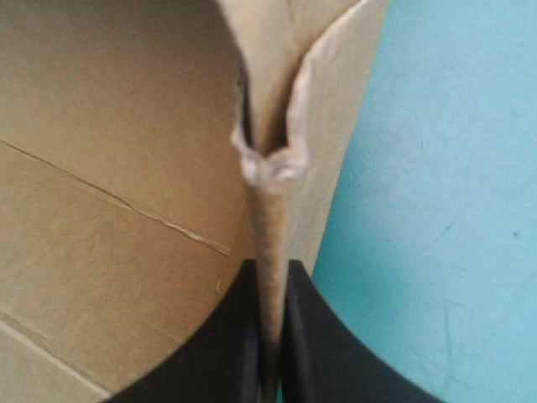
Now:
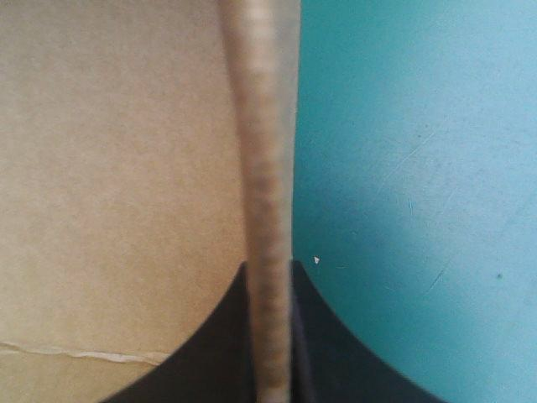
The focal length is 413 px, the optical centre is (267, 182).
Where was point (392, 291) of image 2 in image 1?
[385, 243]
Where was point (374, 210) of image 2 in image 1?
[374, 145]
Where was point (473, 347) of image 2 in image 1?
[472, 311]
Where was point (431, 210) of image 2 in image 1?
[443, 151]
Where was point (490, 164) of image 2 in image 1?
[520, 102]
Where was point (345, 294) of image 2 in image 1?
[328, 242]
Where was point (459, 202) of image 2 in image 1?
[477, 144]
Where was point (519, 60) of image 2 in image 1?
out of view
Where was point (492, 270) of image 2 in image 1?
[506, 227]
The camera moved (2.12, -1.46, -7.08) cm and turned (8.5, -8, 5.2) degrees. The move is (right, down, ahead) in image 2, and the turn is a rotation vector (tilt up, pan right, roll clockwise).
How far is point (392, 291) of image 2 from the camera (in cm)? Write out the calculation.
Match in image 1: (385, 243)
Lens distortion: small
Without the rotation = (385, 243) rotated by (-8.5, 8, -5.2) degrees = (464, 298)
Disparity in x = 464 - 392 = 72 px
Pixels from centre = 464 - 267 = 197 px
Depth = (focal length × move right - pixels from centre × move ahead) / disparity = (413 × 2.12 - 197 × (-7.08)) / 72 = (875.56 - (-1394.76)) / 72 = 2270.32 / 72 = 31.5 cm
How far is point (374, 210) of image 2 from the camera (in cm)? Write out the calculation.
Match in image 1: (374, 145)
Lens distortion: small
Without the rotation = (374, 145) rotated by (-8.5, 8, -5.2) degrees = (436, 193)
Disparity in x = 436 - 374 = 62 px
Pixels from centre = 436 - 267 = 169 px
Depth = (focal length × move right - pixels from centre × move ahead) / disparity = (413 × 2.12 - 169 × (-7.08)) / 62 = (875.56 - (-1196.52)) / 62 = 2072.08 / 62 = 33.4 cm
